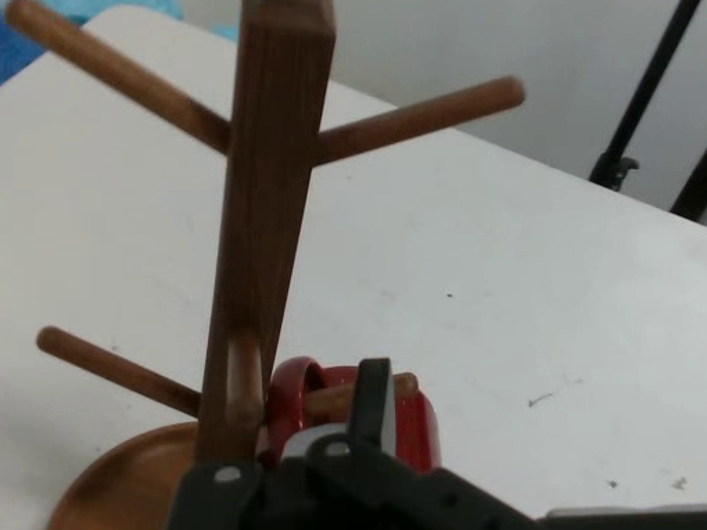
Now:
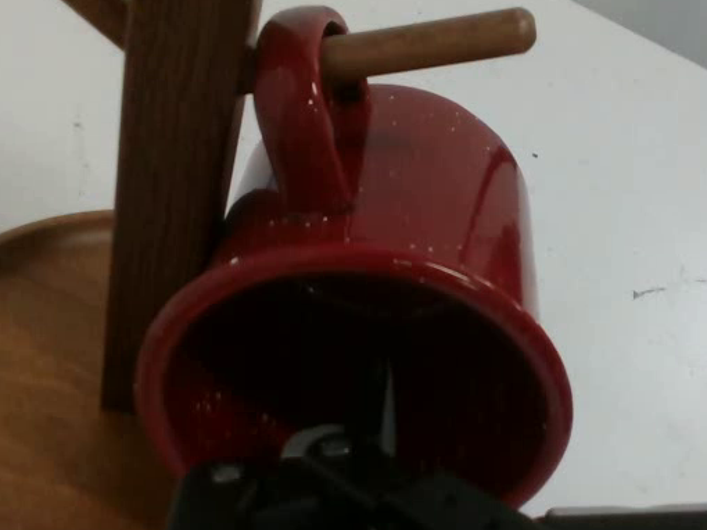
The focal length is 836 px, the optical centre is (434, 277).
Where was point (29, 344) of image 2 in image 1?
out of view
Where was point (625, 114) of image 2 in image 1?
[516, 240]
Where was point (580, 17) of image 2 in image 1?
[476, 151]
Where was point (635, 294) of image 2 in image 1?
[530, 403]
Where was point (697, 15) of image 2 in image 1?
[585, 79]
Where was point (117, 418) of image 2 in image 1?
out of view
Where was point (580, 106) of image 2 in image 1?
[480, 240]
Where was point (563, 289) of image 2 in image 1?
[477, 410]
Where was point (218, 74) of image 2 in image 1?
[250, 428]
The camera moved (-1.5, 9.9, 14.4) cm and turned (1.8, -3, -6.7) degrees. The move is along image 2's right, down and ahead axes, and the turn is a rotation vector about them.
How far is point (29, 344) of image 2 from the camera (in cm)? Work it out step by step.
Same point in image 1: out of view, so can't triangulate
Depth ≈ 25.8 cm
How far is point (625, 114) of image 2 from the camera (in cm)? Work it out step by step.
Same point in image 1: (516, 240)
Lens distortion: small
Without the rotation = (516, 240) rotated by (-1.8, 3, 6.7) degrees = (563, 279)
Parallax in y = 279 - 114 = 165 px
Pixels from centre = 279 - 277 = 2 px
Depth = (focal length · move down - pixels from centre · move ahead) / parallax = (836 · 9.9 - 2 · 14.4) / 165 = (8276.4 - 28.8) / 165 = 8247.6 / 165 = 50.0 cm
